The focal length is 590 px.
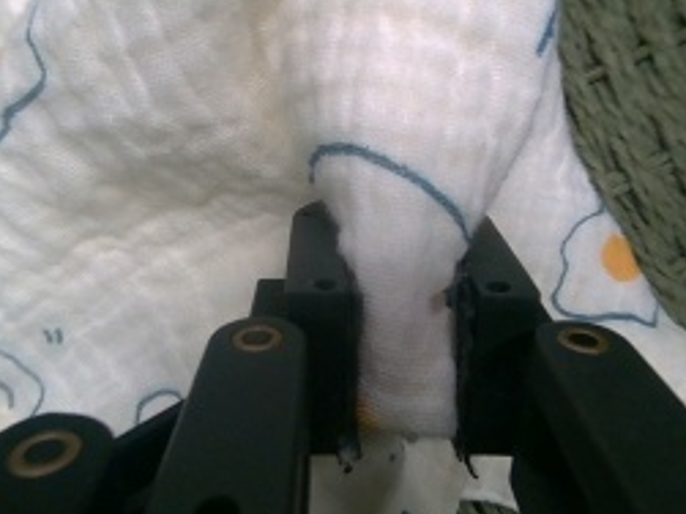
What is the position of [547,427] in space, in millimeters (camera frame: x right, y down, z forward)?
(26, 22, 76)

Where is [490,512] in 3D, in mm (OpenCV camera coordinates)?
(33, 57, 130)

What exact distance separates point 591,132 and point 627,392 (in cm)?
8.6

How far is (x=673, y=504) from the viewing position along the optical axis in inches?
2.03

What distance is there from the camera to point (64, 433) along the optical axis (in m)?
0.062

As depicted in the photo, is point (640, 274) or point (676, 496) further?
point (640, 274)

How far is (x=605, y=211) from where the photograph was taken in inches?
5.22

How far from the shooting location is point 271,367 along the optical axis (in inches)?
2.83

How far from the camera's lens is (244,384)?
68 mm

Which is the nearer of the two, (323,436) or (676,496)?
(676,496)

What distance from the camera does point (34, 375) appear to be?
0.408 feet

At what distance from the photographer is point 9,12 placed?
140 mm

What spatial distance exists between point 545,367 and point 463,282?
0.86 inches

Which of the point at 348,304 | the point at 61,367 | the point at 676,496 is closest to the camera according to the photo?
the point at 676,496

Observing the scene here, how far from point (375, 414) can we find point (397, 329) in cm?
1.5

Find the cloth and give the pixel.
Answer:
(179, 170)

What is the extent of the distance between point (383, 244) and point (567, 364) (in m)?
0.033

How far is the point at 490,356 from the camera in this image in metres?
0.085
